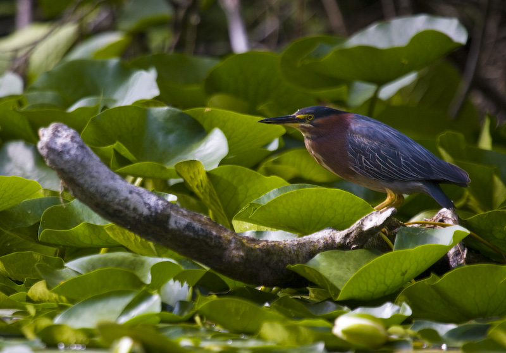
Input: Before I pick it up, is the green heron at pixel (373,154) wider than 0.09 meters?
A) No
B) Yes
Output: B)
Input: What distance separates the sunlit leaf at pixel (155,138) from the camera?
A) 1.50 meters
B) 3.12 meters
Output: A)
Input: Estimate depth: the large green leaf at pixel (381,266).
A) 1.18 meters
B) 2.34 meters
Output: A)
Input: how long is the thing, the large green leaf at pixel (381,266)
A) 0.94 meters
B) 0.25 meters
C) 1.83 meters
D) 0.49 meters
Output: B)
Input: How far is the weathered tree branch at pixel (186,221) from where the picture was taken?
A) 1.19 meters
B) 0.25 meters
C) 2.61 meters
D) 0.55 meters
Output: A)
